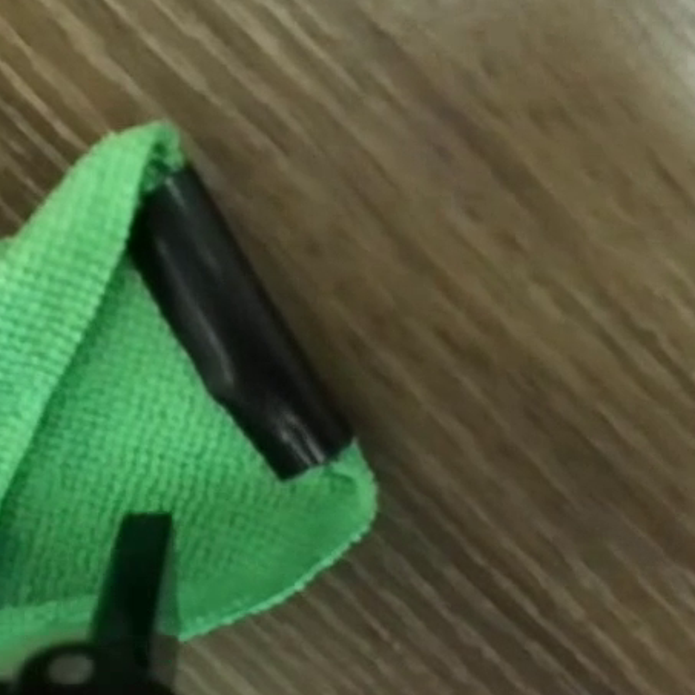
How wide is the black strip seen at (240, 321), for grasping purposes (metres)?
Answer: 0.015 metres
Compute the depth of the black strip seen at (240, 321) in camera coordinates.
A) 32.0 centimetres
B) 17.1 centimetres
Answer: B)
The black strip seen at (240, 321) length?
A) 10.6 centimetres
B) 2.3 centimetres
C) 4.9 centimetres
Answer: C)
